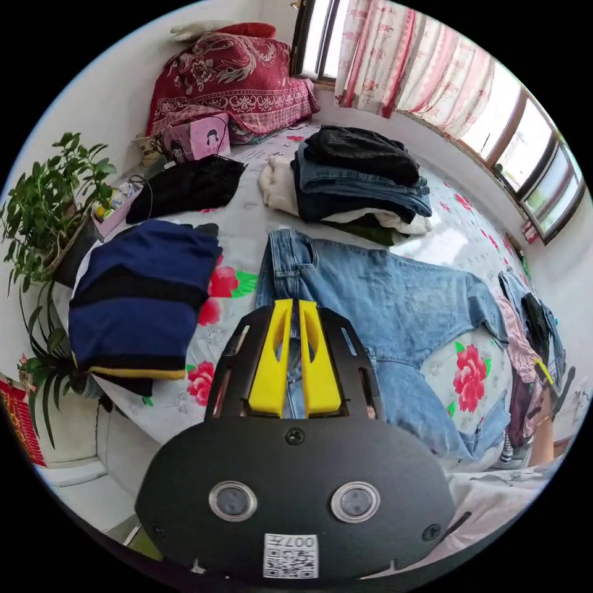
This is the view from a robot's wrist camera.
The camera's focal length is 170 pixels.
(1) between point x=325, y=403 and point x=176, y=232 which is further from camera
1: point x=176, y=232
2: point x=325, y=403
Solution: 1
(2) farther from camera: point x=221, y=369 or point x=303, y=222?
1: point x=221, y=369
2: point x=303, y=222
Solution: 2
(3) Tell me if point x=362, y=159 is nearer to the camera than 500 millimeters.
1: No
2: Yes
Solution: 2
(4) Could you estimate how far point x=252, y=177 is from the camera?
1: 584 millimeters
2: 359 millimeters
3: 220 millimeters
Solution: 1
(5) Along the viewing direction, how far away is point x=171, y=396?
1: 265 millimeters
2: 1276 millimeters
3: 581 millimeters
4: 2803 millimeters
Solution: 1
